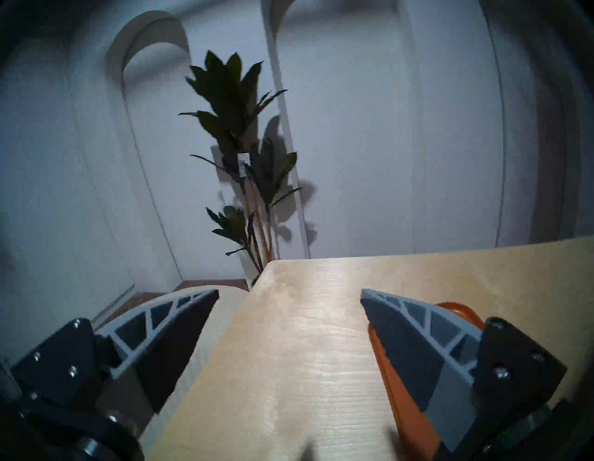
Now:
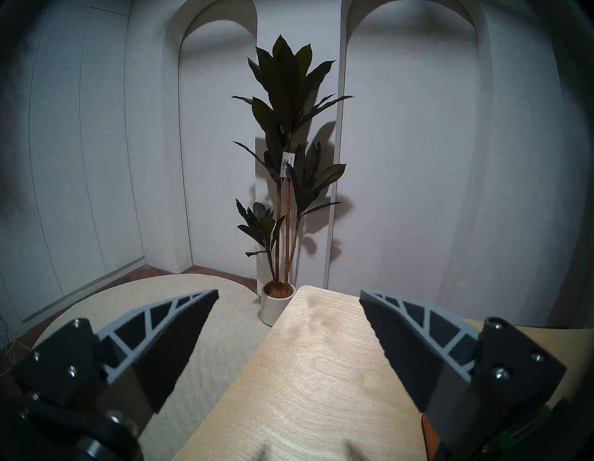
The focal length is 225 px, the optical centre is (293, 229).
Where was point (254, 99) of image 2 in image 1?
[199, 111]
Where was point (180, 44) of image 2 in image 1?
[120, 75]
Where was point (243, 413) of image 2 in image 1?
[231, 355]
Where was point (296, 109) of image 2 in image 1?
[242, 112]
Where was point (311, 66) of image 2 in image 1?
[243, 71]
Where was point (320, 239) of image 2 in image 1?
[293, 225]
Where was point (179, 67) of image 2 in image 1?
[125, 98]
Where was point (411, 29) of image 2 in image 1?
[330, 13]
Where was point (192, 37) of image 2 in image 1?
[131, 66]
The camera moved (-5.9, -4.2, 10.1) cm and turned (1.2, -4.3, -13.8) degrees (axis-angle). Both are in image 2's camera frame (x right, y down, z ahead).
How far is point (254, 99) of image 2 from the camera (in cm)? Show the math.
In image 1: (199, 111)
Lens distortion: too large to triangulate
Depth by eye ≈ 100.2 cm
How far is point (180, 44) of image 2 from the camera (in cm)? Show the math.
In image 1: (120, 75)
Lens distortion: too large to triangulate
Depth by eye ≈ 155.2 cm
